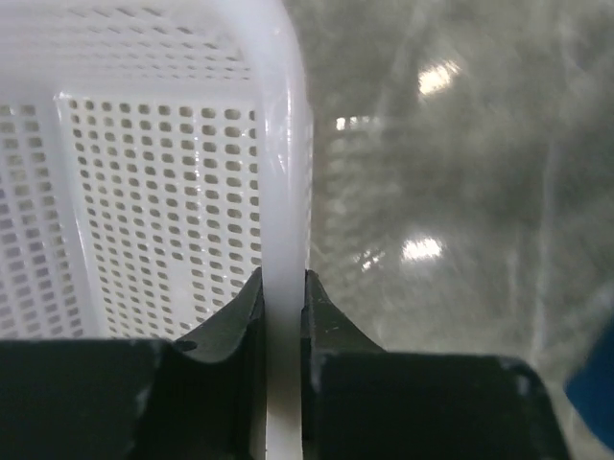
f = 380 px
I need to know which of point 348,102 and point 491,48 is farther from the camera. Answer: Out of point 348,102 and point 491,48, the one further from the camera is point 348,102.
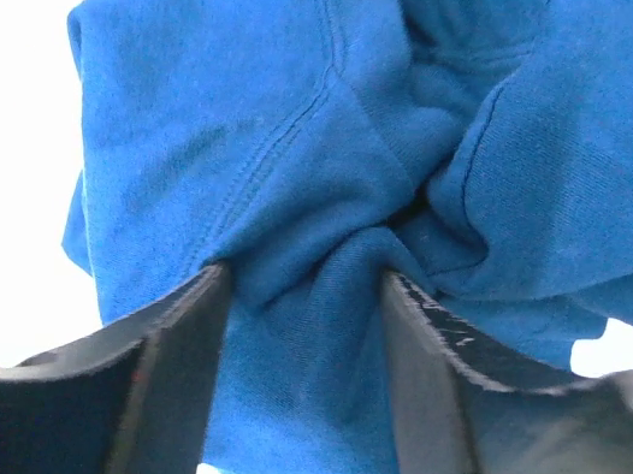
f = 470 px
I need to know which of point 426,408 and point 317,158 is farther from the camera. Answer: Out of point 426,408 and point 317,158, the one further from the camera is point 317,158.
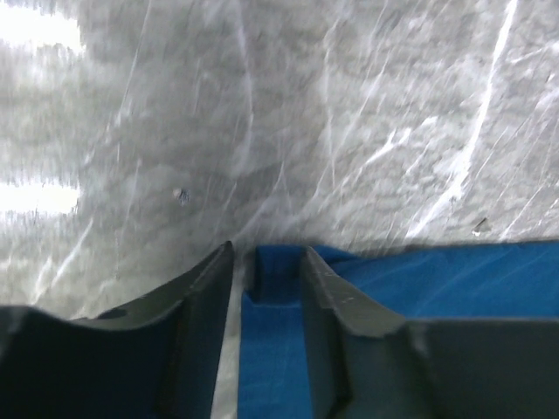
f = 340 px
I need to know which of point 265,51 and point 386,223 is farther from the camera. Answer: Out of point 265,51 and point 386,223, the one further from the camera is point 386,223.
